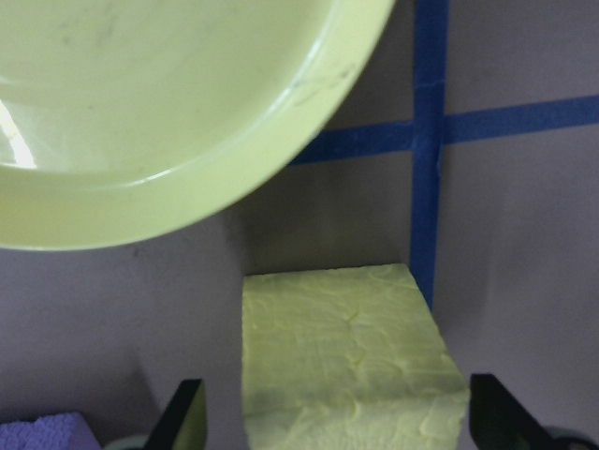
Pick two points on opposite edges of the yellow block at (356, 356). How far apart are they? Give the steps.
Actual size ≈ 6.1 cm
Edge pixels: (242, 356), (450, 356)
Apparent size = 450 - 242 = 208 px
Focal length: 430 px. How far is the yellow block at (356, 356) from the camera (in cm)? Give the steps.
Distance from the camera = focal length × actual size / apparent size = 430 × 6.1 / 208 = 12.6 cm
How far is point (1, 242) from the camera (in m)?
0.120
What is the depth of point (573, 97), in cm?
14.3
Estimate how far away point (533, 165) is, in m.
0.153
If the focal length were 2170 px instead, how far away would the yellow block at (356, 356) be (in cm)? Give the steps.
Distance from the camera = focal length × actual size / apparent size = 2170 × 6.1 / 208 = 63.6 cm
